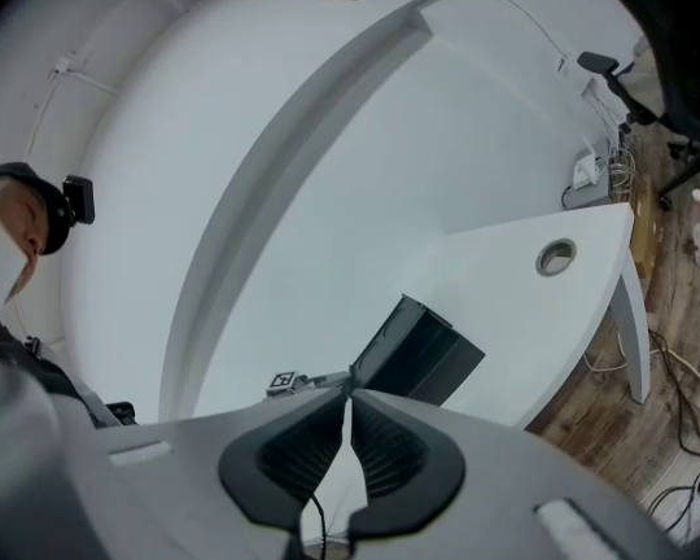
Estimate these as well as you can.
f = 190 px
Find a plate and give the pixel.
I can't answer that: there isn't a plate in the photo.
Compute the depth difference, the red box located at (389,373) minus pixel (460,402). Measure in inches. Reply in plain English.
I don't see any red box in this image.
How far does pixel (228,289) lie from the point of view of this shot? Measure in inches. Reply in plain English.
Measured from the camera, pixel (228,289) is 28.7 inches away.
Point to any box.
(416,350)
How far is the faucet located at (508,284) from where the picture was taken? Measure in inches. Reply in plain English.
I'd need a view that shows the faucet, and this one doesn't.
